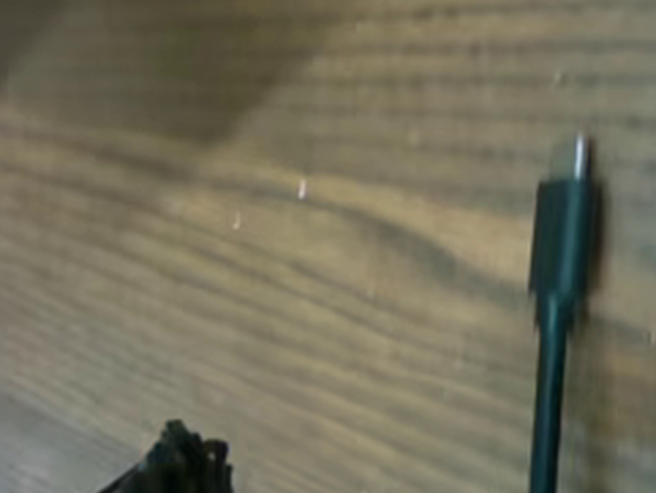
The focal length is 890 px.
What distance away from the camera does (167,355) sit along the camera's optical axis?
0.218 meters

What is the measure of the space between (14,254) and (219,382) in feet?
0.249

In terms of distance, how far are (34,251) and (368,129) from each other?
10.8 centimetres

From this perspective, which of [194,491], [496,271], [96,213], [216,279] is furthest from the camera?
[96,213]

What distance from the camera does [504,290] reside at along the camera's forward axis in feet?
0.530

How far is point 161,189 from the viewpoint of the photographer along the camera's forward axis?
0.216 meters

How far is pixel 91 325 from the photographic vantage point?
234 millimetres

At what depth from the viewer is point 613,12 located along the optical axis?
0.145 meters

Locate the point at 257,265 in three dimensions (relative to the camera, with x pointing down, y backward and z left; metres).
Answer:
(0.004, -0.200, 0.014)

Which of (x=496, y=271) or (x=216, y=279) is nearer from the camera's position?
(x=496, y=271)

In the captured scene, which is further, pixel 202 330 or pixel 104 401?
pixel 104 401

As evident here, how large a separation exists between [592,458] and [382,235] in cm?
5.9

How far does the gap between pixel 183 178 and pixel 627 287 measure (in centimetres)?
10.8

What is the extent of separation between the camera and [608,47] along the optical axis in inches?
5.74

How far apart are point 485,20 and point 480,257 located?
0.146ft

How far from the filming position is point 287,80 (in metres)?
0.191

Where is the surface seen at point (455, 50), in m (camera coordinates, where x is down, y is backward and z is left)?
(-0.037, -0.165, -0.024)

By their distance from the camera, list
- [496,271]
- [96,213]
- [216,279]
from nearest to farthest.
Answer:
[496,271]
[216,279]
[96,213]

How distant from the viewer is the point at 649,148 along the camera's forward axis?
0.467 feet

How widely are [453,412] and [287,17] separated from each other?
8.9 centimetres

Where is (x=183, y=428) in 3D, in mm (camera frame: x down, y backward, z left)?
(41, -216, 31)

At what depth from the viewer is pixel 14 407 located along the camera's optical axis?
0.254 meters

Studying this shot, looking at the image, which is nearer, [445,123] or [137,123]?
[445,123]
